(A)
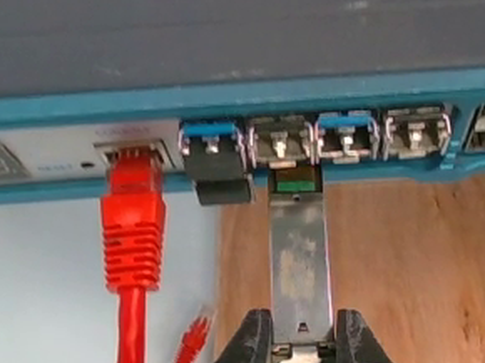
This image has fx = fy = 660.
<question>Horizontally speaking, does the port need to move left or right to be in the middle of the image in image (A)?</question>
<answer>Left.</answer>
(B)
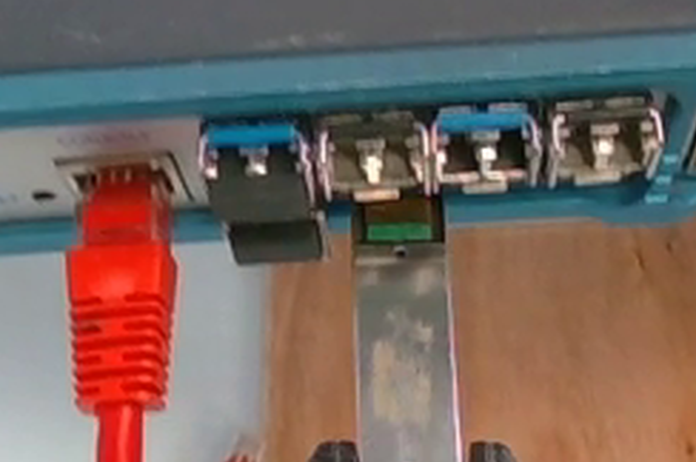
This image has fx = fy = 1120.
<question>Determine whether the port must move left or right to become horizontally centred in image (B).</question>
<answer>Left.</answer>
